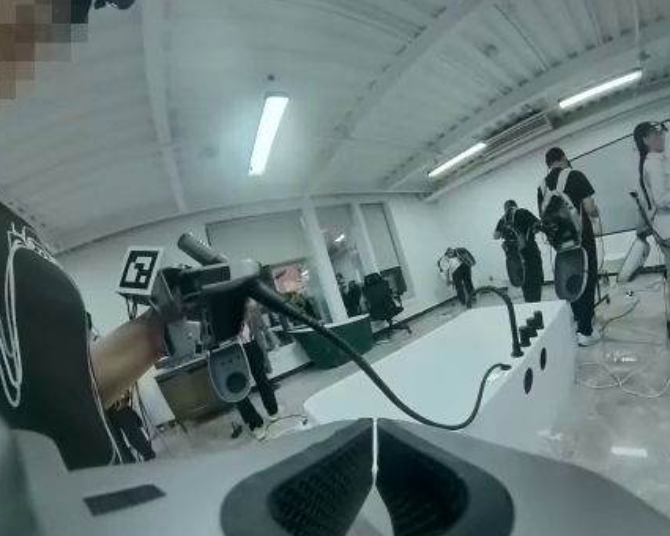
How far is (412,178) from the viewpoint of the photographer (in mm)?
4597

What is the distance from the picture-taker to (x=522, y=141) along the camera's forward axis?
113.26 inches

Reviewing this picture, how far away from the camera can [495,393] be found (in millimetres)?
536

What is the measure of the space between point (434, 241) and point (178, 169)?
15.744 ft

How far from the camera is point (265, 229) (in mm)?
3739

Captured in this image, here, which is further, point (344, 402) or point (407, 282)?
point (407, 282)

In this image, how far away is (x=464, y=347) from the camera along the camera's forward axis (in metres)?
1.381

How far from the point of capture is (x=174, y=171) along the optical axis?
7.220 ft

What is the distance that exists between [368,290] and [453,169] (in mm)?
3081

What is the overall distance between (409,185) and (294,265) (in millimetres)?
2925

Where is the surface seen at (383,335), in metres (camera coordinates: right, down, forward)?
(0.831, 1.160, 3.934)

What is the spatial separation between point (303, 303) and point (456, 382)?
2.885 m

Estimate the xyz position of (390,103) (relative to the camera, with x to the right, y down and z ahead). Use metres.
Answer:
(0.530, -1.821, 2.335)

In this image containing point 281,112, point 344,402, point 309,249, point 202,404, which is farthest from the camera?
point 309,249

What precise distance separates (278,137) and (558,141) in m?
4.189

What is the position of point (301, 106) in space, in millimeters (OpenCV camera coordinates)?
(-360, -1554, 2142)

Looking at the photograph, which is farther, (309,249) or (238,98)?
(309,249)

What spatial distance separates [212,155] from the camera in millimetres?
2280

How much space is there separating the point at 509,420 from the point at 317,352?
272.0 centimetres

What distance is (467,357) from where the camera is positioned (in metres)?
1.356

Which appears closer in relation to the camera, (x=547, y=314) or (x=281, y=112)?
(x=547, y=314)

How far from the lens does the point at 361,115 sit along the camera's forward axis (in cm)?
229.5

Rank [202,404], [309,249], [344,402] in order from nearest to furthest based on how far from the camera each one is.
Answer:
[344,402] < [202,404] < [309,249]
